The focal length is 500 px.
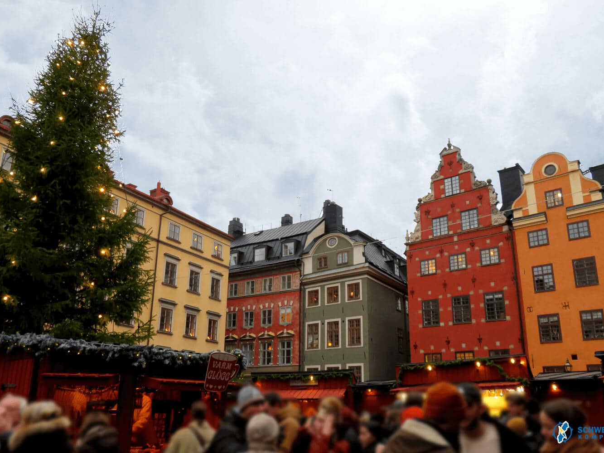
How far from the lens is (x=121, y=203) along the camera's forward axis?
30.3 meters

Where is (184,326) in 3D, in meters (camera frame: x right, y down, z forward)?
(-7.47, 6.34, 31.72)

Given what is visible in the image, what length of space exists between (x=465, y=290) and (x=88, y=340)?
70.5ft

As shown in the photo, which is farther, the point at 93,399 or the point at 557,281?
the point at 557,281

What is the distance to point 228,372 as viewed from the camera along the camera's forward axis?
40.2 feet

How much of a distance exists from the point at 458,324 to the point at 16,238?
23.1 meters

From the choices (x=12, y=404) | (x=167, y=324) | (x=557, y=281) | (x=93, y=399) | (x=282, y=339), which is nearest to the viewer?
(x=12, y=404)

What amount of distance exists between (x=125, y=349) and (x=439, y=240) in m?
22.8

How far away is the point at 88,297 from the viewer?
44.2ft

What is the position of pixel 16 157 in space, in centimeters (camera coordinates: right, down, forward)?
(-813, -197, 1420)

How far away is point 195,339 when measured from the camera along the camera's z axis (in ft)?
106

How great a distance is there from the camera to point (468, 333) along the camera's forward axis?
27830 mm

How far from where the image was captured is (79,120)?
14864mm

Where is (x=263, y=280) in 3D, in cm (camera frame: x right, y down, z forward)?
(-298, 421, 3929)

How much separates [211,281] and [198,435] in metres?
29.6

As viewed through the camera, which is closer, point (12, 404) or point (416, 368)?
point (12, 404)

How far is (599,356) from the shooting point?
20001 millimetres

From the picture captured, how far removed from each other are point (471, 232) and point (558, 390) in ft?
31.9

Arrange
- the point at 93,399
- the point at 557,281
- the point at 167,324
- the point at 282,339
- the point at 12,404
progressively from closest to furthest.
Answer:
the point at 12,404, the point at 93,399, the point at 557,281, the point at 167,324, the point at 282,339

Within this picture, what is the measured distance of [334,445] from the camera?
545 cm

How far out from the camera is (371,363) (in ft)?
106

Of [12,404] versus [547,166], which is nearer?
[12,404]

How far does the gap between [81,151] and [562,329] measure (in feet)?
76.3
